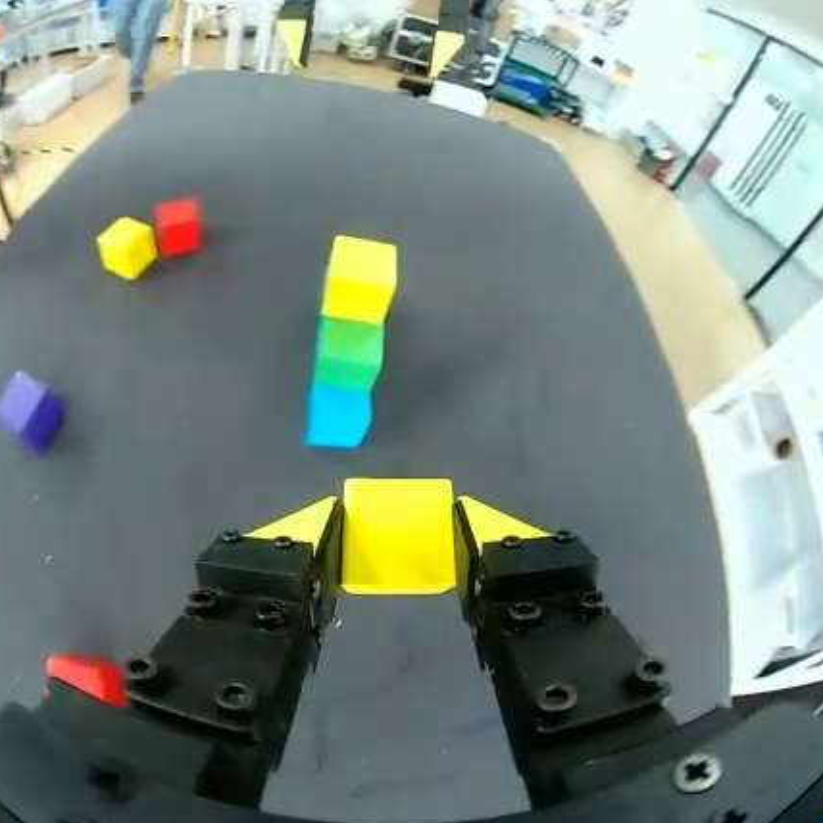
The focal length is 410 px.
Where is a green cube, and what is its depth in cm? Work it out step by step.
Pixel: (350, 345)
Opposite edges: (346, 387), (354, 322)
Span in the image = √((354 − 346)² + (387 − 322)²) = 65 px
Actual span ≈ 3.3 cm
Depth = focal length × actual span / span in the image = 410 × 3.3 / 65 = 20.8 cm
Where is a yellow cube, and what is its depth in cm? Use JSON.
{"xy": [127, 243], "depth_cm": 22.4}
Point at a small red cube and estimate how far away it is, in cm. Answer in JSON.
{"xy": [179, 225], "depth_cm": 25.2}
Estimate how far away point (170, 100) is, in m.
0.407
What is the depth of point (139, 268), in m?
0.245
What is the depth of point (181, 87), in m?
0.438
